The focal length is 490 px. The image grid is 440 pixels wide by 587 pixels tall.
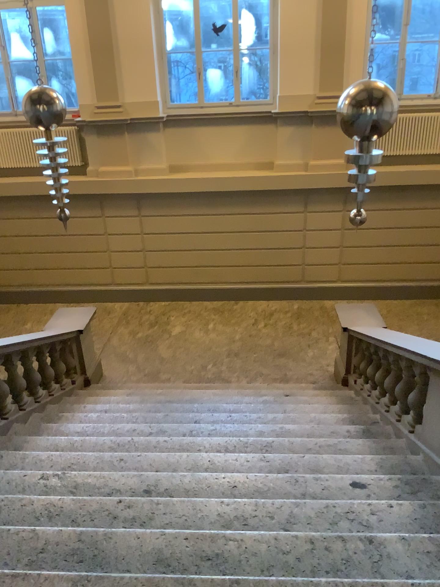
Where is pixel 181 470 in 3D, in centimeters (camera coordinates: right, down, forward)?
(-24, 116, 308)

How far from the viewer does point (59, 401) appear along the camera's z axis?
4887 millimetres

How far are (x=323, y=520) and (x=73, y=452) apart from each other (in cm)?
190

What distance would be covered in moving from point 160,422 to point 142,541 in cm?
198

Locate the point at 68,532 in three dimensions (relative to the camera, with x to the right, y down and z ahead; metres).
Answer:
(-0.72, 1.17, 2.33)

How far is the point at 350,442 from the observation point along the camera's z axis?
142 inches

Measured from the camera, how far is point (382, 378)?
14.0 feet

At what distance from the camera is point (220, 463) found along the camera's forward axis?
3.19 meters

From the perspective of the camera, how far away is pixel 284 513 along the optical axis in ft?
8.13

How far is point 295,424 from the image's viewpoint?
4.11 meters

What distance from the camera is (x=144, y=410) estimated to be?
460cm

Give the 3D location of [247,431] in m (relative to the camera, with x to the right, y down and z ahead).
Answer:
(0.23, 1.17, 3.93)

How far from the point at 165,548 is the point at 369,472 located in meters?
1.46

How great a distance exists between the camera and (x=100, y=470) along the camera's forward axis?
3.13 metres

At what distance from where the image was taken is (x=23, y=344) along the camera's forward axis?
4344 mm

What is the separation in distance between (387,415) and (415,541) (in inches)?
82.1
